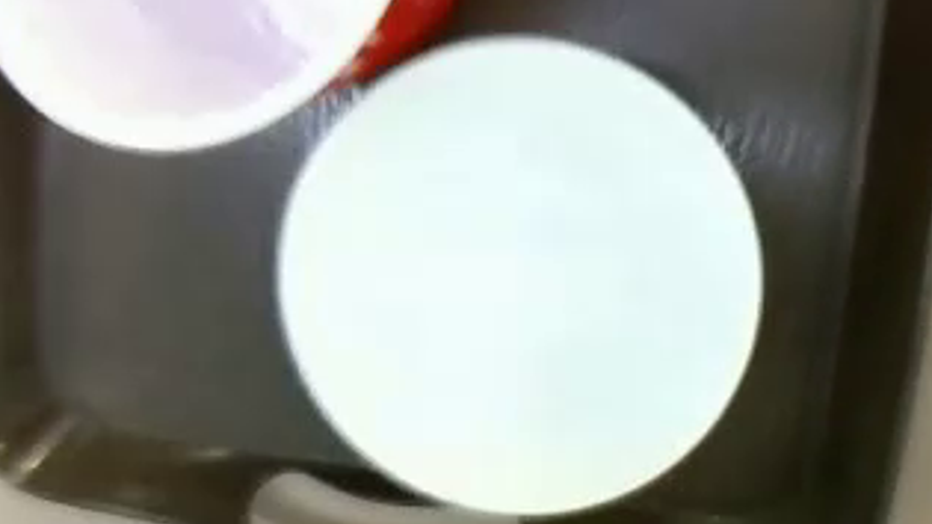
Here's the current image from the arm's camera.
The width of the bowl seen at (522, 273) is 11.5 centimeters.
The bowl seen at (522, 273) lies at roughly 25.2 centimeters from the camera.
